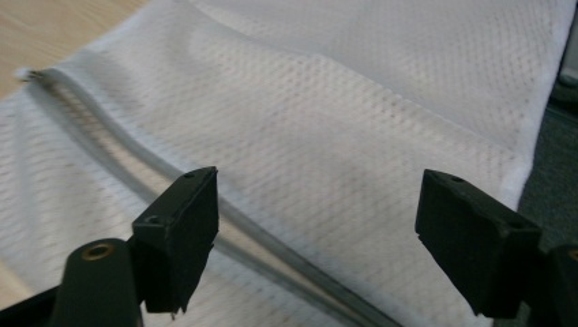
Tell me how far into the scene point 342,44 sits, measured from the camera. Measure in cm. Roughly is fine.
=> 22
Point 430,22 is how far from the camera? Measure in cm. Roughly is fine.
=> 22
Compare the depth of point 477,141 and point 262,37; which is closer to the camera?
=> point 477,141
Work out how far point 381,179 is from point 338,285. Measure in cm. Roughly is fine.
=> 6
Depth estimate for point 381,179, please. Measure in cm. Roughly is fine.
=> 17
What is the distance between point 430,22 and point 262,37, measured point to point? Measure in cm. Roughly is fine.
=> 13
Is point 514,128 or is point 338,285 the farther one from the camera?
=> point 514,128
